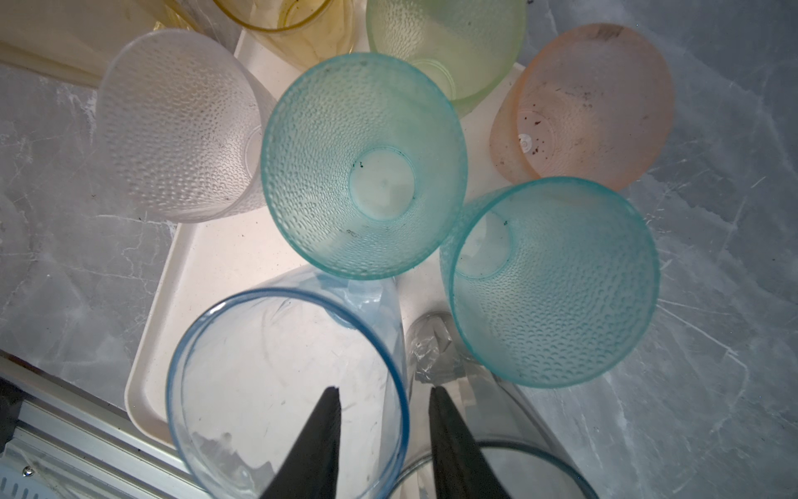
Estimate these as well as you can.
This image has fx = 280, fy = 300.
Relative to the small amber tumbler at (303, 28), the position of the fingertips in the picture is lower.
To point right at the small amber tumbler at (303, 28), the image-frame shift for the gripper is up.
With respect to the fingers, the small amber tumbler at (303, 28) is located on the left.
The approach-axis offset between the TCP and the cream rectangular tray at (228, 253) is 14 centimetres.
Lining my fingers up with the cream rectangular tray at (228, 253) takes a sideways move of 13 centimetres left.
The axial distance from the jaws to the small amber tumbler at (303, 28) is 10 centimetres.
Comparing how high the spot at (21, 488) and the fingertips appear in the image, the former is lower.
